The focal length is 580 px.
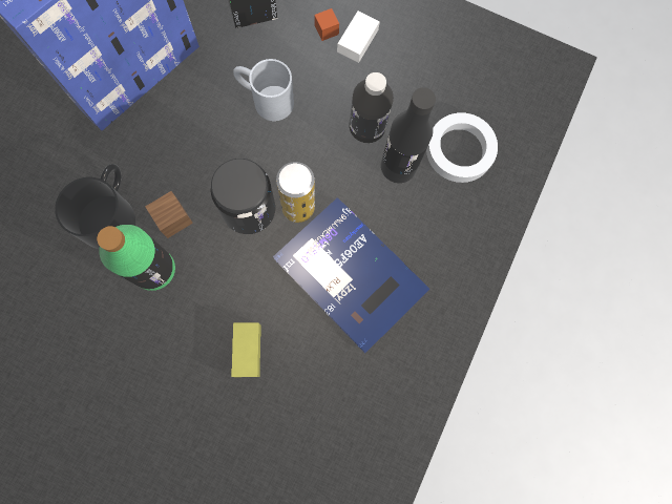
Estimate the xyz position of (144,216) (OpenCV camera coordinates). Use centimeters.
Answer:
(-30.6, -5.6, 92.0)

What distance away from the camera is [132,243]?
0.743 meters

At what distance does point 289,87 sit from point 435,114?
256mm

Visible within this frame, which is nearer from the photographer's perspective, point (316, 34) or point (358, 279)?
point (358, 279)

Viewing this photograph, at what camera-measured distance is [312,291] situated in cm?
88.6

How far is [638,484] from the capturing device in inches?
56.92

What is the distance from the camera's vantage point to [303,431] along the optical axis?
85.4 centimetres

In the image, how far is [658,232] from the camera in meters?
1.598

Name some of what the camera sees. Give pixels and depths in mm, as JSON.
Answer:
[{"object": "block", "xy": [246, 350], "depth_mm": 845}, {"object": "bottle", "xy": [371, 108], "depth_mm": 854}, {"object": "box", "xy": [358, 36], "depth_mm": 975}]

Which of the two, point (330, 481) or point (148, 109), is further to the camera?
point (148, 109)

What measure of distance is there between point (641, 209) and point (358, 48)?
1.060 meters

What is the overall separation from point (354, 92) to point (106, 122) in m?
0.410

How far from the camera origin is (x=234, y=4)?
94.0cm

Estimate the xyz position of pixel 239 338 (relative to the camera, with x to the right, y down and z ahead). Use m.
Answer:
(-0.141, 0.128, 0.849)

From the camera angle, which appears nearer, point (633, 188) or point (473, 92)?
point (473, 92)

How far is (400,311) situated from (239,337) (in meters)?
0.245

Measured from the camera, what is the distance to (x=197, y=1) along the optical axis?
101.0cm

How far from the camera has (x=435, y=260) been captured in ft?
3.014
